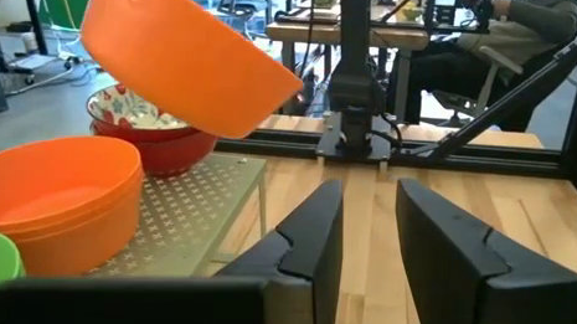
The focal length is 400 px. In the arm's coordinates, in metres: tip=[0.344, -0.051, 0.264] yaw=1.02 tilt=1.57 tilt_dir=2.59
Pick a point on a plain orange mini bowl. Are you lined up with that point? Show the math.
Plain orange mini bowl: at (132, 27)
Spot straight below the gripper: below the image
Error right in the image ≈ -0.097 m
Error up in the image ≈ 0.080 m
Image right, in the arm's axes = (cos(yaw), sin(yaw)) = (cos(1.02), sin(1.02)) = (0.523, 0.852)
Image up, in the arm's axes = (-sin(yaw), cos(yaw)) = (-0.852, 0.523)
Move = error right * image right + error up * image up = -0.097 * (0.523, 0.852) + 0.080 * (-0.852, 0.523) = (-0.119, -0.041) m
Target = tip + move = (0.344, -0.051) + (-0.119, -0.041) = (0.225, -0.092) m
Distance to move = sqrt((-0.119)^2 + (-0.041)^2) = 0.126 m
Lined up (within 0.02 m)? 0.126 >= 0.02, so no
